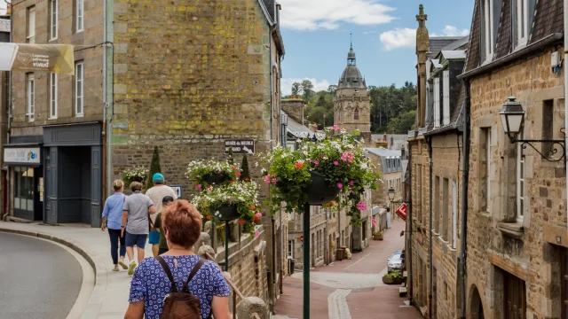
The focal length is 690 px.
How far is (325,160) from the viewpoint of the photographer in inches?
314

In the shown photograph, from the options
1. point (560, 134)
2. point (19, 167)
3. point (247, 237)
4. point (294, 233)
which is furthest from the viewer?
point (294, 233)

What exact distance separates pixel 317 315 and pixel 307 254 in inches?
648

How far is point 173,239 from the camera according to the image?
14.9ft

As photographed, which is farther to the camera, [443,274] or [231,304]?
[443,274]

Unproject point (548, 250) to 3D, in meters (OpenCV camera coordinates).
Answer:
(3.43, 1.18, 8.88)

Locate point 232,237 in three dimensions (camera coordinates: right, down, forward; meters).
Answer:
(-1.11, 1.66, 14.66)

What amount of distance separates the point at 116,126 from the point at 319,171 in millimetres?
13652

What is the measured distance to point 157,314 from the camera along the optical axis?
177 inches

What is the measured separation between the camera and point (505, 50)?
10930 mm

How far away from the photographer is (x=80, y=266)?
13539mm

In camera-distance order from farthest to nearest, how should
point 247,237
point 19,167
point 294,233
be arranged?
point 294,233, point 19,167, point 247,237

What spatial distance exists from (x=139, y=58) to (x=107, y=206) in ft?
31.1

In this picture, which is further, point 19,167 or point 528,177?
point 19,167

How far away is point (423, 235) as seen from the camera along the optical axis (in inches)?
799

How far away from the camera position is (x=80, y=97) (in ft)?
72.2

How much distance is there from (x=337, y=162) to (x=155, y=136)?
1328 centimetres

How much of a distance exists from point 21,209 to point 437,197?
16.0 meters

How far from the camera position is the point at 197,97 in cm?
2034

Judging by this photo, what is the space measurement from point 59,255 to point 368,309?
41.5 ft

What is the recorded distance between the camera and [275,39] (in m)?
22.4

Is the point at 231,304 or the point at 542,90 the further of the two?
the point at 231,304

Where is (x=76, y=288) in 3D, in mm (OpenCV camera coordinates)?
(-3401, 2119, 11266)
